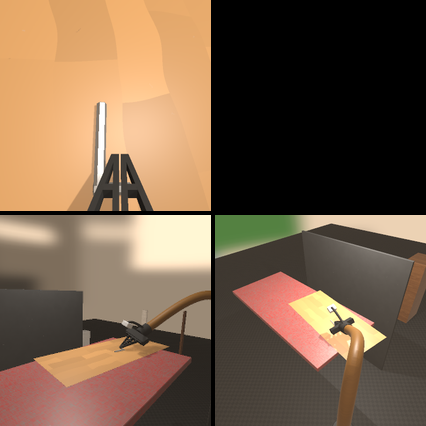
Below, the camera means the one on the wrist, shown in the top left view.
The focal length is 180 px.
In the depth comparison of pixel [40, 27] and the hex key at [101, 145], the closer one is the hex key at [101, 145].
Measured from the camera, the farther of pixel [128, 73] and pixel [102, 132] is pixel [128, 73].
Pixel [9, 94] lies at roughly 137 mm from the camera.
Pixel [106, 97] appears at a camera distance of 149 mm.
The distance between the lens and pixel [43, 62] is 151 mm.
